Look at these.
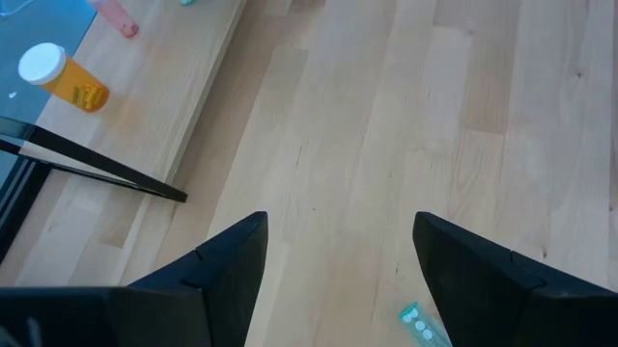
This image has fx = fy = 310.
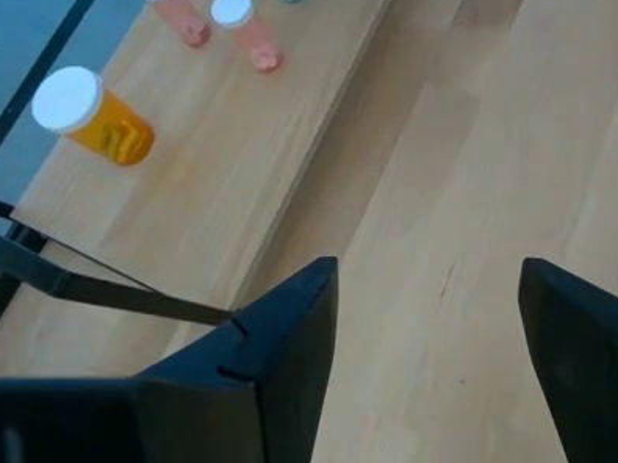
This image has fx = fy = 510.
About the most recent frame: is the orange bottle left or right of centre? left
